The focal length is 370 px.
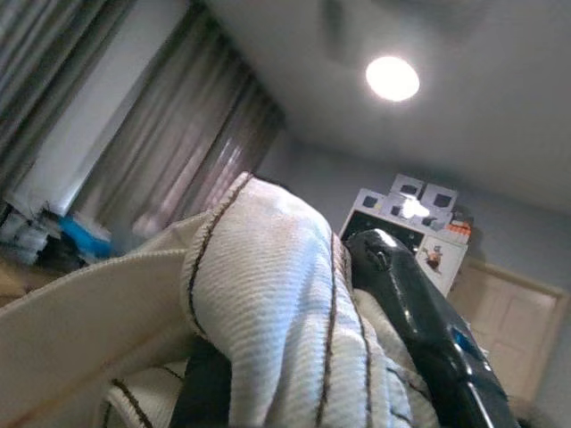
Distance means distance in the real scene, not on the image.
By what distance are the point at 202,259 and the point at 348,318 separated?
0.091ft

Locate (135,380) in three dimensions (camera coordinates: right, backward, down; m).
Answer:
(-0.034, -0.079, 0.036)

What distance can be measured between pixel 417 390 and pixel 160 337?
0.173 feet

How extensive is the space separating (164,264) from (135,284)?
11mm

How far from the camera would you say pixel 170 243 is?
0.082m

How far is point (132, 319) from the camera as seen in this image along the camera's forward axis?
8.1 cm

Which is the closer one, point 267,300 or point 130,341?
point 267,300

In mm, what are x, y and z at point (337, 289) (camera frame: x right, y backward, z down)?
(9, -64, 13)

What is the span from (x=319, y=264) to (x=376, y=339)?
0.052 feet

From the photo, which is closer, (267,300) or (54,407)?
(267,300)

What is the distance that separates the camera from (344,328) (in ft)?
0.196

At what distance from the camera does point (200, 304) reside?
0.210 ft

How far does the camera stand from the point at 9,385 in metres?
0.088

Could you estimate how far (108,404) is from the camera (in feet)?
0.258

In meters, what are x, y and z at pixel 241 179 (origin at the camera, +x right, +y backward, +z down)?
(-0.011, -0.084, -0.008)

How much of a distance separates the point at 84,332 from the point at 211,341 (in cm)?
4.1

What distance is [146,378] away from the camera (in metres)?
0.078

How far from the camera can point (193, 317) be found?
6.8cm

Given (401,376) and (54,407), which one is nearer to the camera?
(401,376)

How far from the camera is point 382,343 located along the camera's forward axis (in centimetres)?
6.3

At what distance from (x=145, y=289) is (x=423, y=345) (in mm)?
58
